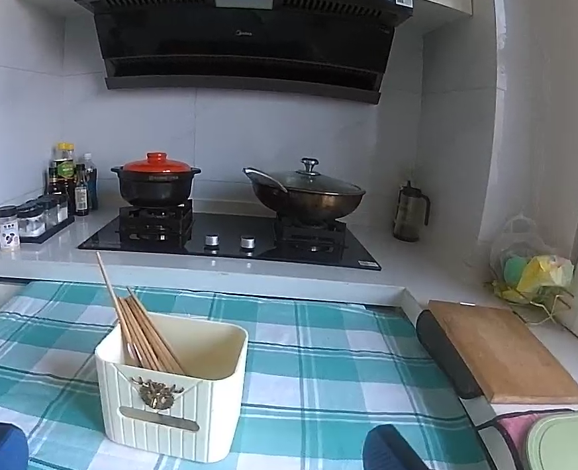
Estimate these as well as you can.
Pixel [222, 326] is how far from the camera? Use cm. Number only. 50.2
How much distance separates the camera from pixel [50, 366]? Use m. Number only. 0.534
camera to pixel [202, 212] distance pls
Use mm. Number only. 1344
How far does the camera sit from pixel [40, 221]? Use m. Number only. 0.952
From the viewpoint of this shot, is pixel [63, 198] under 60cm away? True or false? false
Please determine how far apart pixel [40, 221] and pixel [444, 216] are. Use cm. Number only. 115.7
